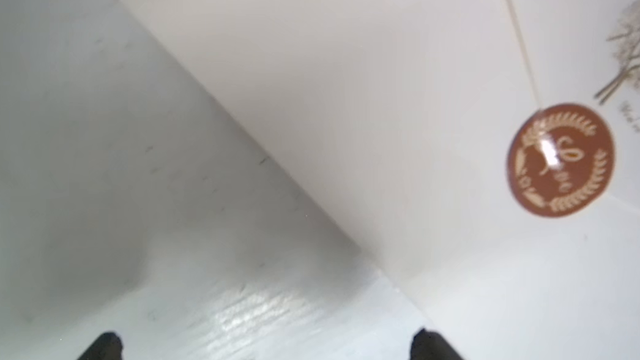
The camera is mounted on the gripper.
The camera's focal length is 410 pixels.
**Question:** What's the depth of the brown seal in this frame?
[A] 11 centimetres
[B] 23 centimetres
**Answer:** A

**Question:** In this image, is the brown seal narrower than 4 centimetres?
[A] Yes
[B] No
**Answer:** A

